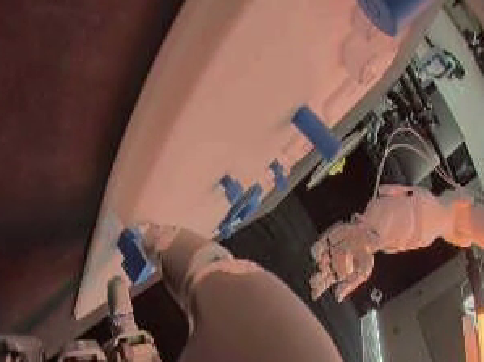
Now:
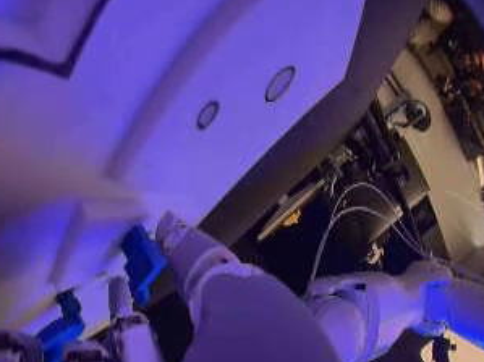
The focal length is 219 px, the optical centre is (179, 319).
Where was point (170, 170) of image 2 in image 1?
[333, 110]
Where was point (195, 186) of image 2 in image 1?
[330, 120]
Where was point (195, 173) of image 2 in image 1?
[334, 114]
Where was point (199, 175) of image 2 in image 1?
[334, 115]
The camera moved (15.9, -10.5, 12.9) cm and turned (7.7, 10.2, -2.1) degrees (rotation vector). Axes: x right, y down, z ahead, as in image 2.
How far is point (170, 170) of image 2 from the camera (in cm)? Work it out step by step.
Same point in image 1: (333, 110)
Lens distortion: too large to triangulate
Estimated depth ≈ 10.2 cm
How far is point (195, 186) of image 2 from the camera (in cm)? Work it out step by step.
Same point in image 1: (330, 120)
Lens distortion: too large to triangulate
Estimated depth ≈ 13.9 cm
